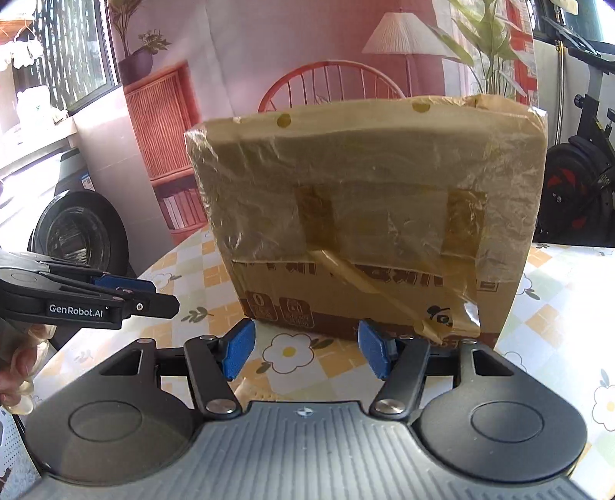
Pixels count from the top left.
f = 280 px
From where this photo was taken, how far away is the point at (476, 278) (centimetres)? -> 18.2
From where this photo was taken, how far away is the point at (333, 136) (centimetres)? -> 16.8
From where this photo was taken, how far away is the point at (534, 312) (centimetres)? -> 24.1
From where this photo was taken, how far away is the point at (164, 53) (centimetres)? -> 49.8
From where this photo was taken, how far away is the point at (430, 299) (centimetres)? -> 20.8
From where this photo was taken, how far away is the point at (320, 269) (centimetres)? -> 23.8
